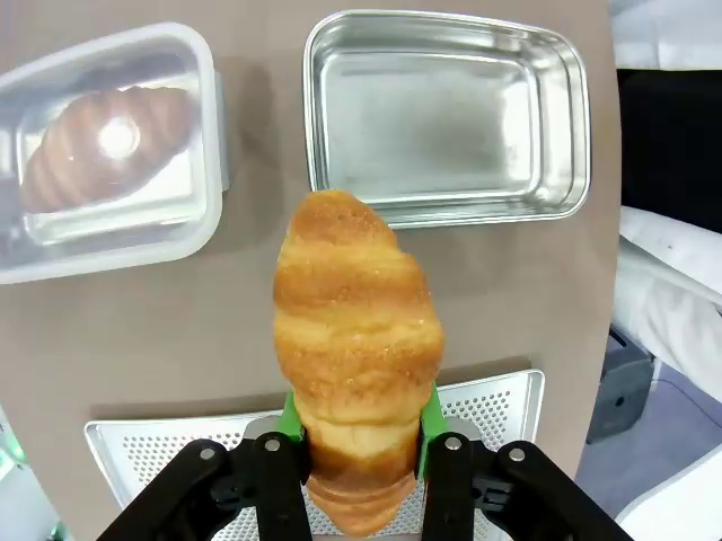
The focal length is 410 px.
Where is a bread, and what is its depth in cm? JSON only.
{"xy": [355, 327], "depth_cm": 10.6}
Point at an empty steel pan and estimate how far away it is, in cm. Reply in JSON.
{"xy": [446, 112], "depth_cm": 26.9}
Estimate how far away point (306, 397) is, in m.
0.108
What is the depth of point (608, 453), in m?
1.637
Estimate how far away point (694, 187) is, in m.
0.276
